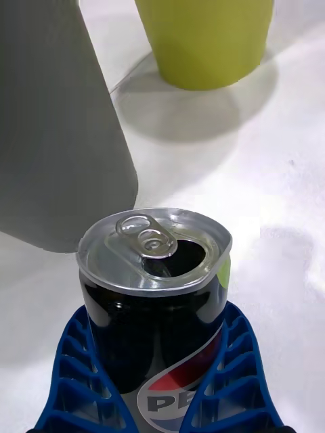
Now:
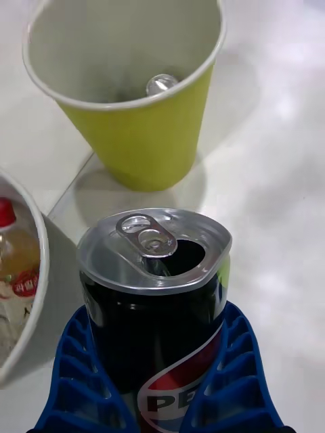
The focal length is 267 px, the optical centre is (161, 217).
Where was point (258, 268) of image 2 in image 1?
out of view
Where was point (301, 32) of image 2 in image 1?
out of view
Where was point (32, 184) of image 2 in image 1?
hidden
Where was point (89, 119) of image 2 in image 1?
out of view
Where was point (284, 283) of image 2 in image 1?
out of view
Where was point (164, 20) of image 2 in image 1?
out of view
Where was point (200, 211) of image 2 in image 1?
[268, 105]
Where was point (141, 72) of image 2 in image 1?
out of view
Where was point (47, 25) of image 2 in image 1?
out of view
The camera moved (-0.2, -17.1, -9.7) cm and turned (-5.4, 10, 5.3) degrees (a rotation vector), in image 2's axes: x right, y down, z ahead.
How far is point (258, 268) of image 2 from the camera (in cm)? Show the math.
Same point in image 1: out of view, so can't triangulate
Estimated depth: about 39.2 cm
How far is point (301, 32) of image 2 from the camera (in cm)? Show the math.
Same point in image 1: out of view, so can't triangulate
Estimated depth: about 54.6 cm
